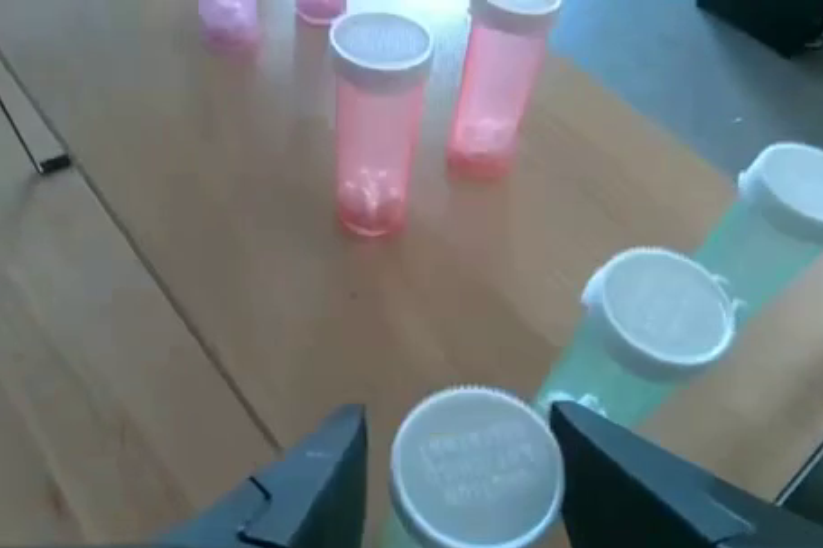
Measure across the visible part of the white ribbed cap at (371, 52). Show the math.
Actual size ≈ 2.4 cm
Opposite edges: (332, 52), (432, 52)
Apparent size = 432 - 332 = 100 px
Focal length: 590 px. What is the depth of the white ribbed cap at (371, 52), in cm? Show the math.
Depth = focal length · actual size / apparent size = 590 · 2.4 / 100 = 14.2 cm
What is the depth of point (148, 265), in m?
0.177
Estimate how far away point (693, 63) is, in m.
2.068
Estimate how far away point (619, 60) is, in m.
2.020
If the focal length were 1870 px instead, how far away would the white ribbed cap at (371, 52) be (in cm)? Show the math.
Depth = focal length · actual size / apparent size = 1870 · 2.4 / 100 = 44.9 cm
